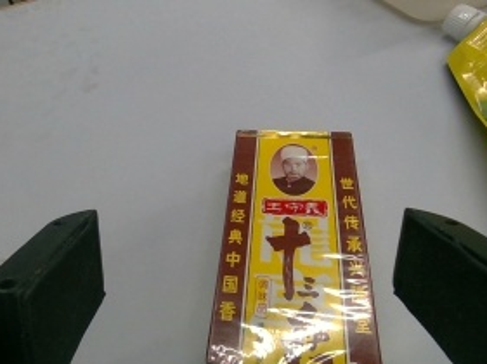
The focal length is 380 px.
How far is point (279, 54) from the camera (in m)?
0.280
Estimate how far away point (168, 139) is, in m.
0.235
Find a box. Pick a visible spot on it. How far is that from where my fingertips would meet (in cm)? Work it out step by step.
Where the fingertips would meet: pixel (240, 233), depth ≈ 11.4 cm
Box: pixel (293, 338), depth ≈ 13.1 cm
Ahead = object depth − fingertip depth = 13.1 − 11.4 = 1.7 cm
Right of the fingertips ≈ 2.0 cm
Down from the fingertips ≈ 3.8 cm
Straight-line distance = √(ahead² + right² + down²) = √(1.7² + 2.0² + 3.8²) = 4.6 cm
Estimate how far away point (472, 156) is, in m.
0.204
